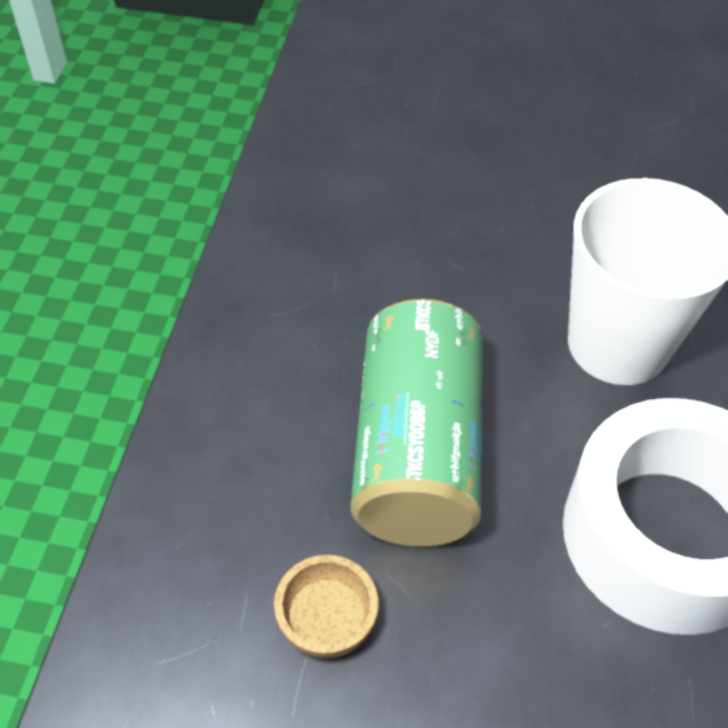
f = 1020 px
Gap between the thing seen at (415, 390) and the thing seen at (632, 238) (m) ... 0.056 metres
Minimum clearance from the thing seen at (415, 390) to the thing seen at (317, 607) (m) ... 0.019 metres
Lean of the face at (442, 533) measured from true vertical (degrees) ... 0°
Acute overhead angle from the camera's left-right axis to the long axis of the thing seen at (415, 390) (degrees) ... 86°
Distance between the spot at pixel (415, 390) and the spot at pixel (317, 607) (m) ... 0.121 metres
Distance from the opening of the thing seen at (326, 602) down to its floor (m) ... 0.015 metres
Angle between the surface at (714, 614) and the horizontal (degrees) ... 90°
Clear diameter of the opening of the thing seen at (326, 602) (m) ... 0.043 metres
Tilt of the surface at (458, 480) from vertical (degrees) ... 54°
